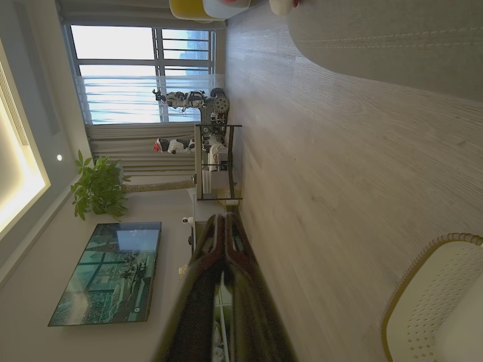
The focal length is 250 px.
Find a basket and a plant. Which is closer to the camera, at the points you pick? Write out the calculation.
Basket: pixel (434, 296), depth ≈ 39.0 cm
Plant: pixel (99, 188), depth ≈ 344.3 cm
Depths: 39.0 < 344.3
Closer to the camera: basket
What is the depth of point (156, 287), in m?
2.377
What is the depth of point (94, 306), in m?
2.268
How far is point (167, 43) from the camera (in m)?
3.526
